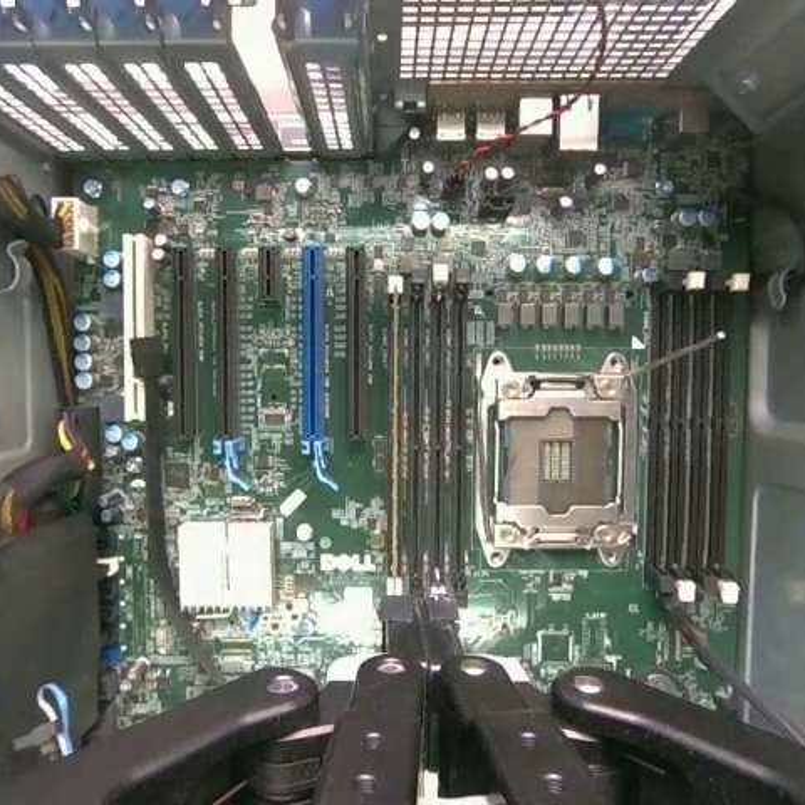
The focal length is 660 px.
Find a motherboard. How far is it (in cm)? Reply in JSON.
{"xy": [460, 384], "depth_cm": 31.5}
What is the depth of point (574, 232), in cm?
31.1
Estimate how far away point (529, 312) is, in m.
0.308
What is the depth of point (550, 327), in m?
0.315
